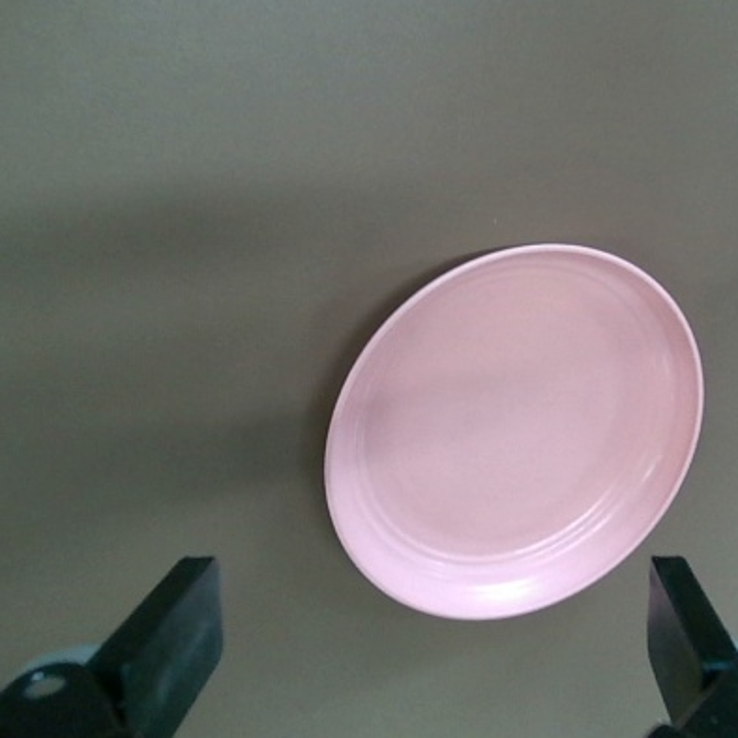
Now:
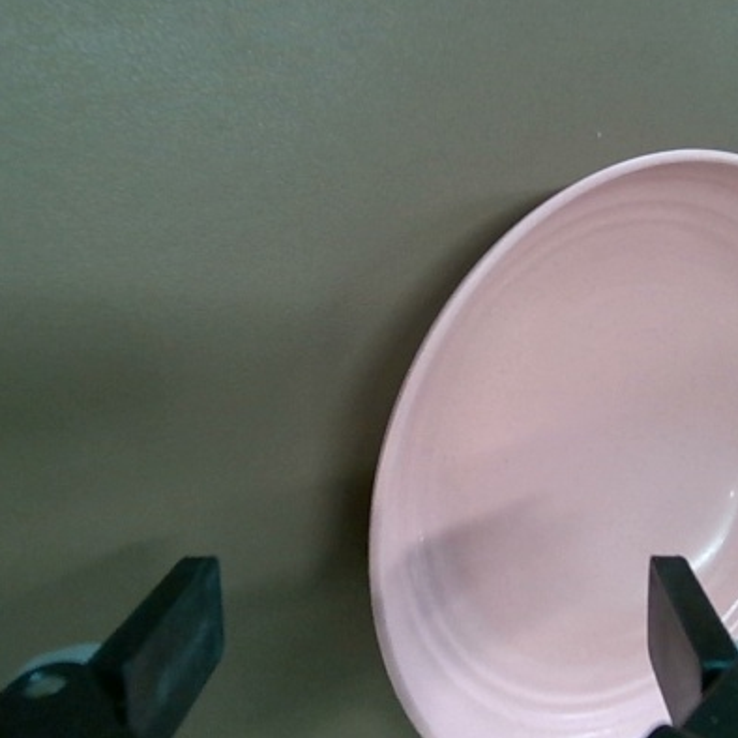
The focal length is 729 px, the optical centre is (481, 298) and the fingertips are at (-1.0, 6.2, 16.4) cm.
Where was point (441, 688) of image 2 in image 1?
[372, 541]
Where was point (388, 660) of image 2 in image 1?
[337, 524]
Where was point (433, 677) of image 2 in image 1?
[368, 535]
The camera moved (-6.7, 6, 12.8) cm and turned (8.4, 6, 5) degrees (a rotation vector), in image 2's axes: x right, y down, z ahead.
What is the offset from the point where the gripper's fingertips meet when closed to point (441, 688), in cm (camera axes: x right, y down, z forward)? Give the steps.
Same point in image 1: (372, 541)
Lens distortion: small
Without the rotation = (372, 541) rotated by (-8.4, -6, -5) degrees = (311, 687)
Parallax in x = 311 - 441 = -130 px
Pixels from centre = 311 - 481 = -170 px
Depth = (focal length * move right - pixels from centre * move ahead) / parallax = (729 * (-6.7) - (-170) * 12.8) / (-130) = (-4884.3 - (-2176)) / (-130) = -2708.3 / (-130) = 20.8 cm
Right of the camera = (x - centre x) * depth / focal length = (441 - 481) * 20.8 / 729 = -1.1 cm
Down from the camera = (y - centre y) * depth / focal length = (688 - 298) * 20.8 / 729 = 11.1 cm
Offset = (right, down, depth) - fingertips = (-1.1, 11.1, 20.8) - (-1.0, 6.2, 16.4) = (-0.1, 4.9, 4.4) cm
Would the fingertips close on that exact spot? no
